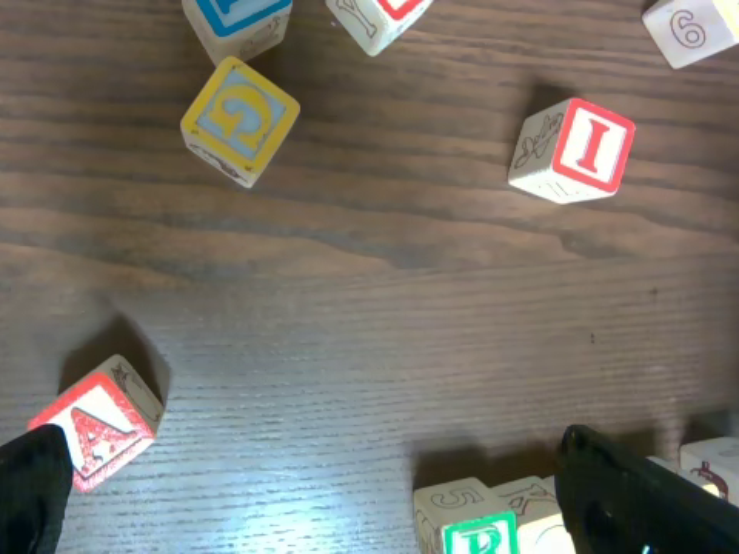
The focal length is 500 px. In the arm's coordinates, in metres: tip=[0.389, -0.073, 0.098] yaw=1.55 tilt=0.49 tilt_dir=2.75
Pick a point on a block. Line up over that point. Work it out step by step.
Block: pixel (240, 116)
Going straight down, the gripper lands at: (255, 361)
Error right in the picture ≈ -0.009 m
Error up in the picture ≈ 0.087 m
Picture right, in the arm's axes = (cos(yaw), sin(yaw)) = (cos(1.55), sin(1.55)) = (0.021, 1.000)
Picture up, in the arm's axes = (-sin(yaw), cos(yaw)) = (-1.000, 0.021)
Move = error right × picture right + error up × picture up = -0.009 × (0.021, 1.000) + 0.087 × (-1.000, 0.021) = (-0.087, -0.007) m
Goal = tip + move = (0.389, -0.073) + (-0.087, -0.007) = (0.302, -0.080) m
Length of the move = √((-0.087)² + (-0.007)²) = 0.087 m
Already lined up (within 0.02 m)? 0.087 ≥ 0.02, so no
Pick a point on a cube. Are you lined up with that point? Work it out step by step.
Cube: pixel (576, 137)
Going straight down, the gripper lands at: (255, 361)
Error right in the picture ≈ 0.117 m
Error up in the picture ≈ 0.088 m
Picture right, in the arm's axes = (cos(yaw), sin(yaw)) = (cos(1.55), sin(1.55)) = (0.021, 1.000)
Picture up, in the arm's axes = (-sin(yaw), cos(yaw)) = (-1.000, 0.021)
Move = error right × picture right + error up × picture up = 0.117 × (0.021, 1.000) + 0.088 × (-1.000, 0.021) = (-0.086, 0.119) m
Goal = tip + move = (0.389, -0.073) + (-0.086, 0.119) = (0.303, 0.046) m
Length of the move = √((-0.086)² + 0.119²) = 0.147 m
Lined up (within 0.02 m)? 0.147 ≥ 0.02, so no
